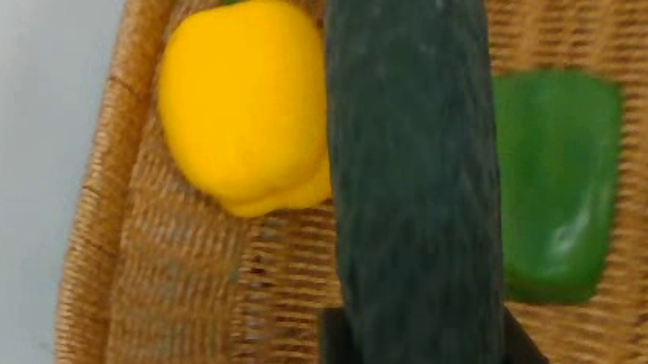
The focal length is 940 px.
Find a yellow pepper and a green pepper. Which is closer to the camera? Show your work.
Yellow pepper: at (241, 69), depth: about 35.5 cm
Green pepper: at (556, 116), depth: about 31.5 cm
Compare the depths: 31.5 < 35.5
Closer: green pepper
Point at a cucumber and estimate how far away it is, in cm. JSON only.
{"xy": [408, 46], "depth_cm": 15.7}
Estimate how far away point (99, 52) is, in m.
0.468
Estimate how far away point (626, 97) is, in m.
0.370
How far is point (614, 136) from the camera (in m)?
0.312
